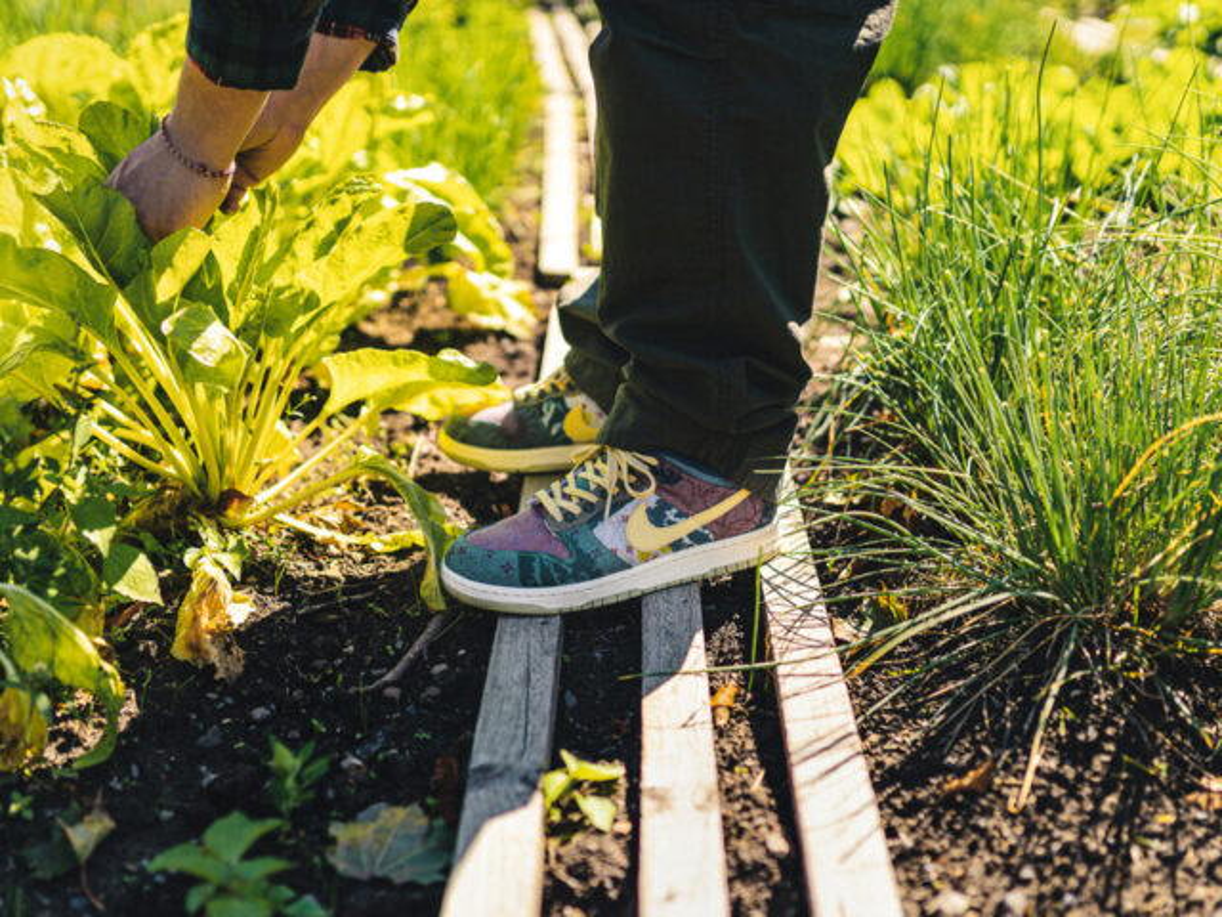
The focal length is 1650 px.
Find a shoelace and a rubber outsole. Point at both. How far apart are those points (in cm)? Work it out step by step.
Shoelace: at (598, 476), depth ≈ 144.5 cm
Rubber outsole: at (625, 577), depth ≈ 141.0 cm
Offset in the image plane ≈ 8.9 cm
Depth offset = 144.5 − 141.0 = 3.5 cm
Distance = √(offset in the image plane² + depth offset²) = √(8.9² + 3.5²) = 9.6 cm
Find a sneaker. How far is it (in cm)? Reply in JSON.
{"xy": [610, 537], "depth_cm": 142.0}
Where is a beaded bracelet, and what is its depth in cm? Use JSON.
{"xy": [191, 161], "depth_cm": 122.3}
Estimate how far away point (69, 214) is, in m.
1.253
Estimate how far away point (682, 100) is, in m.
1.263
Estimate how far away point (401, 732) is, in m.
1.276
